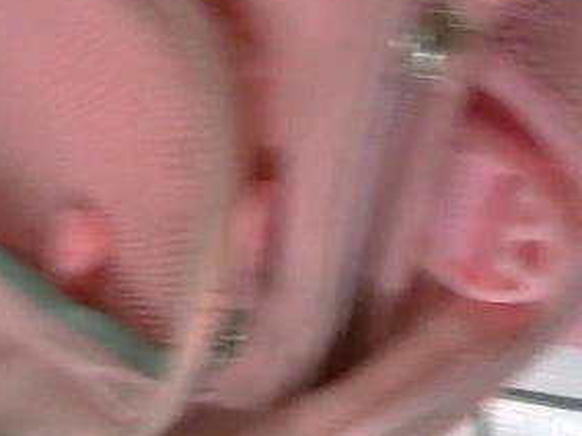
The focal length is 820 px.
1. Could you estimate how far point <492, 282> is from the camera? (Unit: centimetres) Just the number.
15.8
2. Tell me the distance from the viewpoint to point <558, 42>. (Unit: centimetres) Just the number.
13.3
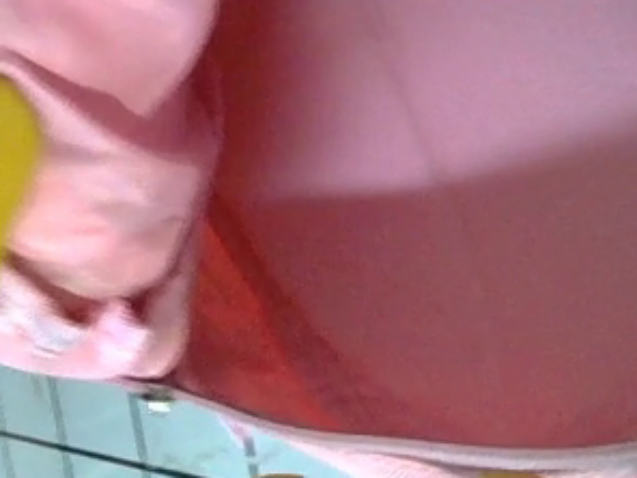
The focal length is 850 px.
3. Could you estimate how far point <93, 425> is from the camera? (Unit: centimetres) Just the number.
49.7
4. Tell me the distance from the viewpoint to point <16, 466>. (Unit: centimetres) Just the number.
59.8
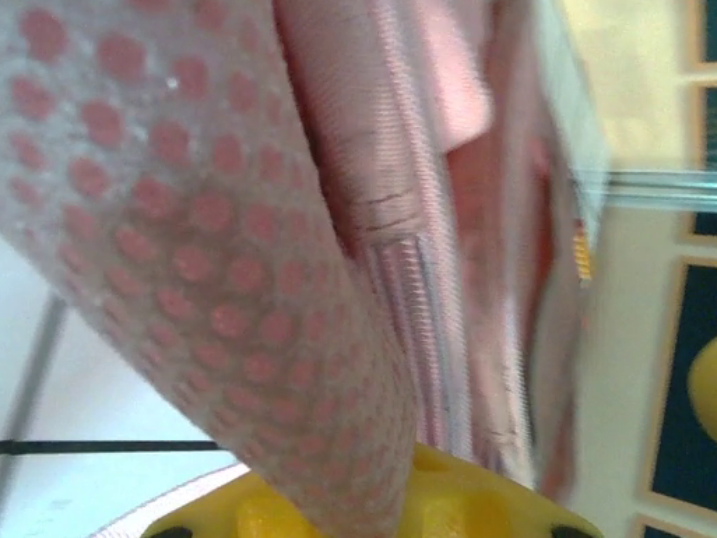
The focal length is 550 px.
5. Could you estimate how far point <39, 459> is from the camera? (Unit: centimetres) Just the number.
16.3
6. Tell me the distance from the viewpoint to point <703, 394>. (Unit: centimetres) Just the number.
71.9
